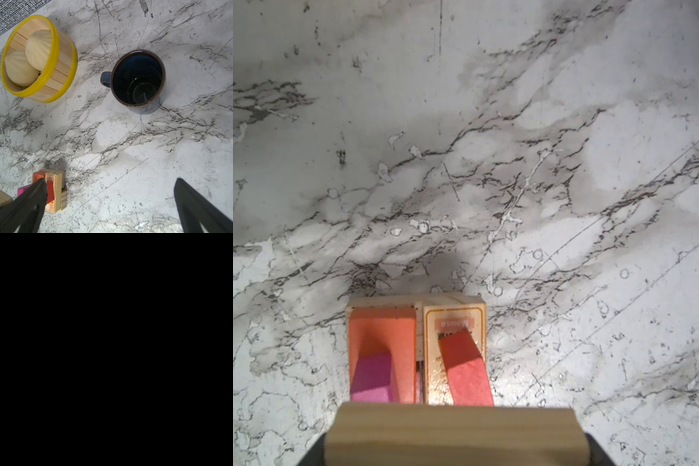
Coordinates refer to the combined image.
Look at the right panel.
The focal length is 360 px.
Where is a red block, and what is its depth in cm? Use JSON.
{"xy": [466, 368], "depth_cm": 13.7}
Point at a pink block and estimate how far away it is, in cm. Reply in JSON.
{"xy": [371, 378], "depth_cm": 14.1}
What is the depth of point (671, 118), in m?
0.200
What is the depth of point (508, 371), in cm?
20.4
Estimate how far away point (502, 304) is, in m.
0.199
